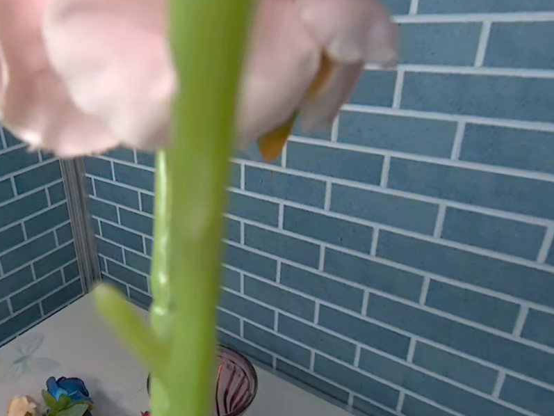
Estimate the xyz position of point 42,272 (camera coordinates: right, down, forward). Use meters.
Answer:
(-0.458, 0.118, 0.841)

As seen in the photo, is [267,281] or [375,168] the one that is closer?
[375,168]

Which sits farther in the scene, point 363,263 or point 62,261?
point 62,261

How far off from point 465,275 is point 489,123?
15.1 centimetres

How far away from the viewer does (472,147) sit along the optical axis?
1.737 feet

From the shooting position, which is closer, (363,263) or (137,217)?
(363,263)

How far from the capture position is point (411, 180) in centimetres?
56.6

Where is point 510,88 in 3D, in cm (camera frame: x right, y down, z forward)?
(19.8, -9.6, 50.0)

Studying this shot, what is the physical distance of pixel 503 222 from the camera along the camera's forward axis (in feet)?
1.759

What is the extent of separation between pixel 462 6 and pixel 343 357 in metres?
0.415

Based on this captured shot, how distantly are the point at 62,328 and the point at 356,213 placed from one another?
0.540 metres

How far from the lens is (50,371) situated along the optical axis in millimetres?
680

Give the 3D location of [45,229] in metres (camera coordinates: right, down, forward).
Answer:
(-0.445, 0.038, 0.834)

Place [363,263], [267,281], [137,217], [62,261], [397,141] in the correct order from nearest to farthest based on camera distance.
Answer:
[397,141] → [363,263] → [267,281] → [137,217] → [62,261]

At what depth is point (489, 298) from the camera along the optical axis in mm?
566

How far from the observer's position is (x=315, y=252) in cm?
65.5

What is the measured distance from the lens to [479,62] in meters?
0.504

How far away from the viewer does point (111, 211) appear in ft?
2.806

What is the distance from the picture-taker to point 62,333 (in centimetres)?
76.7

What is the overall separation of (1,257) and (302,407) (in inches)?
22.27

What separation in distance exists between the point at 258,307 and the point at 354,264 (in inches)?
7.07

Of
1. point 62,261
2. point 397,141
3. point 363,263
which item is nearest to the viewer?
point 397,141
